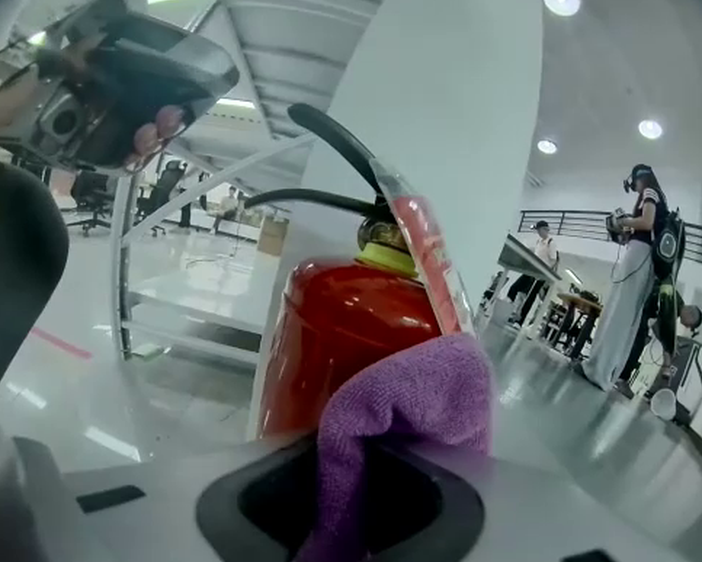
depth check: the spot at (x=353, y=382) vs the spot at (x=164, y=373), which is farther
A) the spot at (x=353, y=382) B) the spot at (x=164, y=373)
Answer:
B
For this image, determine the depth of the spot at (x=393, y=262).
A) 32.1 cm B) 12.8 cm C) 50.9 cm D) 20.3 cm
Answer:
B
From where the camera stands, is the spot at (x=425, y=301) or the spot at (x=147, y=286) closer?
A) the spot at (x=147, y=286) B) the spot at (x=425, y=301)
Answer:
B
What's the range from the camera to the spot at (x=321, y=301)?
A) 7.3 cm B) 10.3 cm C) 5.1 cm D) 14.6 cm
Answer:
B
